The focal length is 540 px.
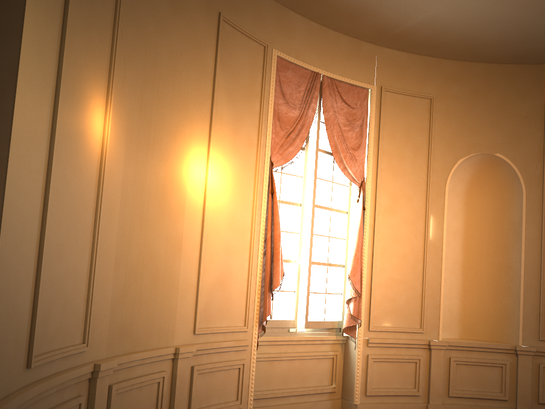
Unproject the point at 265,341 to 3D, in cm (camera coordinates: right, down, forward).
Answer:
(-8, 140, 544)

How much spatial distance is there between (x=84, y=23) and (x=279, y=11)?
286 centimetres

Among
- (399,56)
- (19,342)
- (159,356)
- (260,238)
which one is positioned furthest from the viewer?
(399,56)

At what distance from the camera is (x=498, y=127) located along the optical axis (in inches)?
250

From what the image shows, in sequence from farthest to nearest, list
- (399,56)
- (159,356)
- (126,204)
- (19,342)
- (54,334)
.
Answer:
1. (399,56)
2. (159,356)
3. (126,204)
4. (54,334)
5. (19,342)

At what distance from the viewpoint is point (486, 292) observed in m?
6.48

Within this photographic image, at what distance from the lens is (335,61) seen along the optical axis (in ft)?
19.7

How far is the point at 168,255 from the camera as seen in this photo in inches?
167

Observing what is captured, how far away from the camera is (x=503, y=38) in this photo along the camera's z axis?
5.85m

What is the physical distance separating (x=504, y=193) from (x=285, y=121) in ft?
9.89

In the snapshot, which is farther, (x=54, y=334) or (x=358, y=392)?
(x=358, y=392)

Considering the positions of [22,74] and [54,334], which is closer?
[22,74]

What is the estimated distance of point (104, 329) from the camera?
11.4ft

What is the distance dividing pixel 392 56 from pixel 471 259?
2.68m

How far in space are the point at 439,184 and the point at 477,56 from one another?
159cm

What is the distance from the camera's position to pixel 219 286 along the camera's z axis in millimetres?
4785

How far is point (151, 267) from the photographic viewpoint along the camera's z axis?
4.03m

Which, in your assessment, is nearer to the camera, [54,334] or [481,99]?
[54,334]

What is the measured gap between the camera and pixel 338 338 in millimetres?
5926

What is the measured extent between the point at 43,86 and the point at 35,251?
2.52ft

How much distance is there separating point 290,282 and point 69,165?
10.4 feet

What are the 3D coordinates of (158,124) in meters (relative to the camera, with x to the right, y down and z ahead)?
(-0.85, -0.59, 4.11)

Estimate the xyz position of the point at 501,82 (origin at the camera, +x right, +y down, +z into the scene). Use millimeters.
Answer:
(2779, -1482, 6435)
